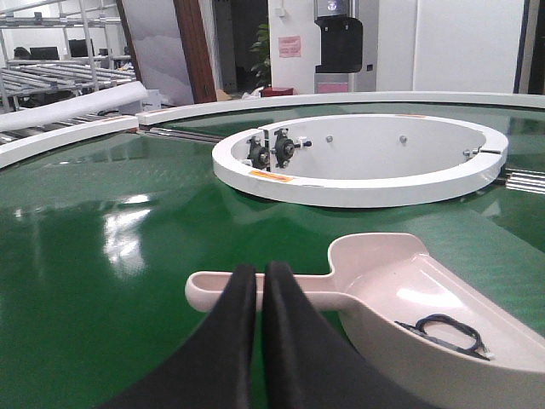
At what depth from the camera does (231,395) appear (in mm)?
66

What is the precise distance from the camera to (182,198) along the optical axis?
72.1 cm

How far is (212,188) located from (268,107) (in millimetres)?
1002

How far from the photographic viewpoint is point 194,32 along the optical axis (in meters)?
1.904

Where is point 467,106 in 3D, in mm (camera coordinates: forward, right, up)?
(1454, 707, 270)

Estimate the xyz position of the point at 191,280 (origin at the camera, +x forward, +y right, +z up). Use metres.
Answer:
(0.294, -0.049, -0.066)

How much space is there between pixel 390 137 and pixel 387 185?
559 mm

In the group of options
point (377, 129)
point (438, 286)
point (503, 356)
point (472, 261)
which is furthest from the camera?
point (377, 129)

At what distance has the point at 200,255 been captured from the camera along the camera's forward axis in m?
0.527

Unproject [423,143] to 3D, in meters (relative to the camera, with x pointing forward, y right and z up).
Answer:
(1.079, 0.415, 0.108)

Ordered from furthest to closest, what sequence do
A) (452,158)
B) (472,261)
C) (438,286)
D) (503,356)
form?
1. (452,158)
2. (472,261)
3. (438,286)
4. (503,356)

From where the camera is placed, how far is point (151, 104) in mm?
1875

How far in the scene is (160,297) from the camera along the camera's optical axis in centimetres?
44.3

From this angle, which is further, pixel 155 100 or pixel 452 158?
pixel 155 100

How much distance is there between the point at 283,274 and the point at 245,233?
46.0 centimetres

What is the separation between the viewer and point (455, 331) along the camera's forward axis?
1.206 feet

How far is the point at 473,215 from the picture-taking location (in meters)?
0.592

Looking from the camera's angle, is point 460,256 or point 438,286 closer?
point 438,286

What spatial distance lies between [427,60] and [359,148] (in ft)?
8.897

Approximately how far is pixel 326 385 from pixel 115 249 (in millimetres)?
528

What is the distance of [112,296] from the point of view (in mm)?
451

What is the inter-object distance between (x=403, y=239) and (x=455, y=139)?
616 millimetres

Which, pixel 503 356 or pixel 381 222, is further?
pixel 381 222
